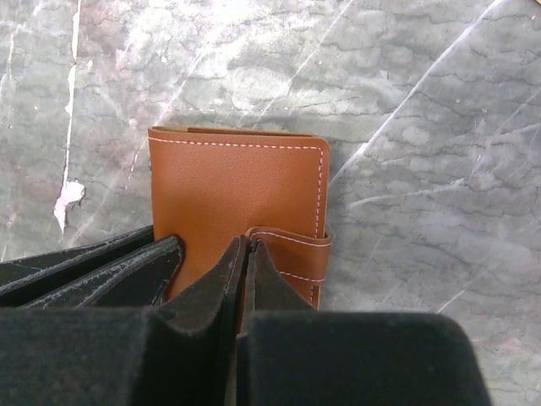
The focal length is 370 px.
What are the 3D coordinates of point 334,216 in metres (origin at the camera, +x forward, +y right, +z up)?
(0.164, 0.028, -0.006)

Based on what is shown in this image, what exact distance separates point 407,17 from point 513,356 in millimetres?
155

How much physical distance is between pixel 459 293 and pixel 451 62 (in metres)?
0.10

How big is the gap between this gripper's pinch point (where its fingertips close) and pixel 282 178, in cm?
3.1

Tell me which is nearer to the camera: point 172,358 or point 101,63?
point 172,358

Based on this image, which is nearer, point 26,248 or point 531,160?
point 531,160

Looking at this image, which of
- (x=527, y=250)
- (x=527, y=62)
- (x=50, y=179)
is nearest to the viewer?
(x=527, y=62)

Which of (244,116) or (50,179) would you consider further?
(50,179)

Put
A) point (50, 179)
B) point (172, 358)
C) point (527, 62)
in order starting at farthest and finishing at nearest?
point (50, 179)
point (527, 62)
point (172, 358)

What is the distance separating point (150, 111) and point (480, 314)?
17.4 cm

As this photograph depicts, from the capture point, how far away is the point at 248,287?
3.67 inches

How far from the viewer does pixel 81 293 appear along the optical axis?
134 mm

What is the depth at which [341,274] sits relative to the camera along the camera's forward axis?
172 mm

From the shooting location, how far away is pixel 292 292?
90mm

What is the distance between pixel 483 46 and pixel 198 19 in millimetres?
109

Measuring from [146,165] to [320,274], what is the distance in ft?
0.31

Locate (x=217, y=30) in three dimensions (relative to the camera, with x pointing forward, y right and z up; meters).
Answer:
(0.148, -0.022, 0.070)

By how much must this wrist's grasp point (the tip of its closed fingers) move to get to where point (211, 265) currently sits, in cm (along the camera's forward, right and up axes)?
(2.1, -1.8, -1.1)

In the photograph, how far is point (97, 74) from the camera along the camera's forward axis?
0.16m

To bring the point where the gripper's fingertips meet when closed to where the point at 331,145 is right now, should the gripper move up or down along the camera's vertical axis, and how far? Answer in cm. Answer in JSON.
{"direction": "up", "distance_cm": 4.2}

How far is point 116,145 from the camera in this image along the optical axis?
0.17 meters

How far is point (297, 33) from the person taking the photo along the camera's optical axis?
0.14 metres

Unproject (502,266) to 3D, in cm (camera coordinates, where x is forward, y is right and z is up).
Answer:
(15.6, 9.8, -2.7)

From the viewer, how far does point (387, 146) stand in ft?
0.49

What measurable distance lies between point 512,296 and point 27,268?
0.665 feet

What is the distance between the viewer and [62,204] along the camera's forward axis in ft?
0.63

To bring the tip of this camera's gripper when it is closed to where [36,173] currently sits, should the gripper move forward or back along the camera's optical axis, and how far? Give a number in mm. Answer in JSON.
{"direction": "forward", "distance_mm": 39}
